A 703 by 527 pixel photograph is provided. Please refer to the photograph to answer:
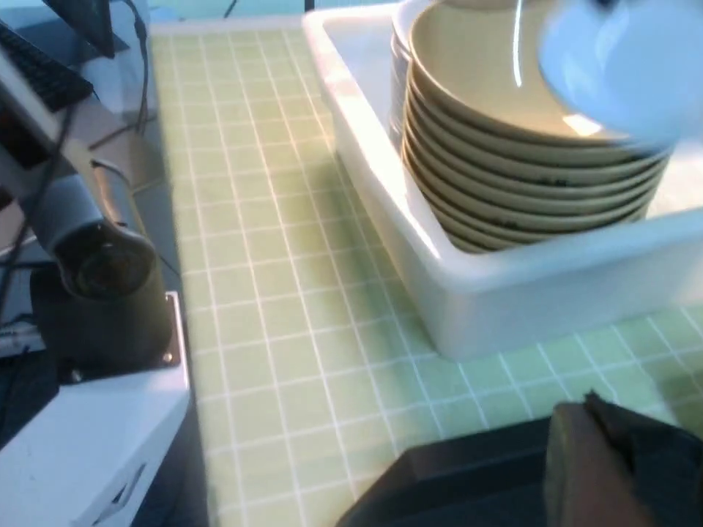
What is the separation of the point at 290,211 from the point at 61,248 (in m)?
0.281

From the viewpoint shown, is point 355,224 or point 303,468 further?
point 355,224

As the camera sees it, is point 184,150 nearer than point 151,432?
No

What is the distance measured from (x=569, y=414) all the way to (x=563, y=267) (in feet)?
1.146

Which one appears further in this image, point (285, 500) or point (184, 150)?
point (184, 150)

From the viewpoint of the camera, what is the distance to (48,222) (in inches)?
17.82

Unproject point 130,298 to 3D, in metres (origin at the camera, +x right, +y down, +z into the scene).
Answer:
(-0.160, 0.026, 0.502)

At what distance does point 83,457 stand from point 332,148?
423 millimetres

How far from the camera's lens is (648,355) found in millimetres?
553

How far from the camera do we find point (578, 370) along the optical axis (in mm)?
546

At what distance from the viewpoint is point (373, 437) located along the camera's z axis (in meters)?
0.510

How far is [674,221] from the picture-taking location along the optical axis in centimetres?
42.5

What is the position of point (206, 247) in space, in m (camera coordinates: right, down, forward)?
(-0.141, -0.015, 0.666)

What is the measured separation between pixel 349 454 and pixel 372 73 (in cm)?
39.5

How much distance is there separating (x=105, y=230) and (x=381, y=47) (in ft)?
1.162

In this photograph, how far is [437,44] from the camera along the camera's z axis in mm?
522

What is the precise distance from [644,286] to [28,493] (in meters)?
0.500

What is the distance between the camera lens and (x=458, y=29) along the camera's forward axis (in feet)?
1.744

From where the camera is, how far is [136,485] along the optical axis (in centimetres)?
55.5

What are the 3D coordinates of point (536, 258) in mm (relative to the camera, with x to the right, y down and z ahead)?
(123, -4, 435)

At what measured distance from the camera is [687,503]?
44.5cm
